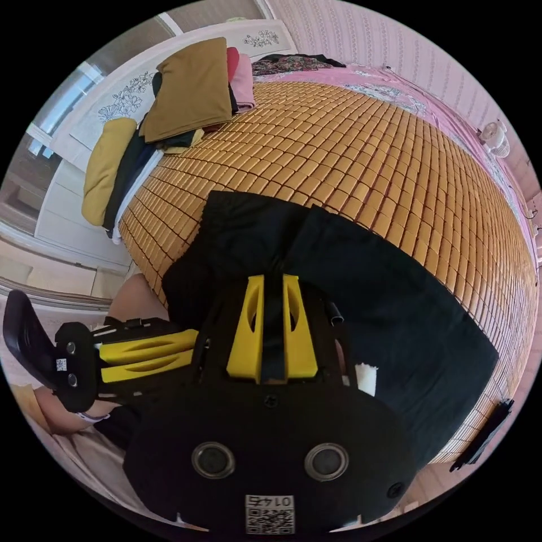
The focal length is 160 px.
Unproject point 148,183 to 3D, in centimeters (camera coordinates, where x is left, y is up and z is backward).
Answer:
(36.4, 27.4, -33.5)

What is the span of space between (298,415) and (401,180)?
1.089ft

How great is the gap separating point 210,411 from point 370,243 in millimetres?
215

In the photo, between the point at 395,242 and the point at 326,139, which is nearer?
the point at 395,242

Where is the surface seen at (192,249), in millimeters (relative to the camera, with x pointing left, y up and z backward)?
(126, 43, -230)

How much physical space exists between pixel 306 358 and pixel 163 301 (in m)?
0.277

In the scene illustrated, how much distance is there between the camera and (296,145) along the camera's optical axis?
9.32 inches

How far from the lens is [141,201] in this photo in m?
0.324

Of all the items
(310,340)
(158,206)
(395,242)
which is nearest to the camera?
(310,340)

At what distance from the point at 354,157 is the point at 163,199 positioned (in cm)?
40.7

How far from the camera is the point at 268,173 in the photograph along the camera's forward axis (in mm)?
232

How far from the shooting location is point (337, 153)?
217 mm

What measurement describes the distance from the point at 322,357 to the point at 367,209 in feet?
0.702

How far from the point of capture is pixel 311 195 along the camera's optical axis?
209mm

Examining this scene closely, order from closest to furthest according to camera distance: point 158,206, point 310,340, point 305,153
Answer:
point 310,340 < point 305,153 < point 158,206

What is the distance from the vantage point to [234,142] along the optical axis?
27.6 centimetres

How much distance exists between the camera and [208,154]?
0.282m

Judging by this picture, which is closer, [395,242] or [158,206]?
[395,242]

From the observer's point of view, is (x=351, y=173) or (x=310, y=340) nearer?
(x=310, y=340)

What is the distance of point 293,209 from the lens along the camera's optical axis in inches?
8.01

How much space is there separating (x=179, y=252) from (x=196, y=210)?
80 mm

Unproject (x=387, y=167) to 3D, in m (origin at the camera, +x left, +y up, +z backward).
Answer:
(-0.204, 0.193, -0.195)

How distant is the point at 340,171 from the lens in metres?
0.209
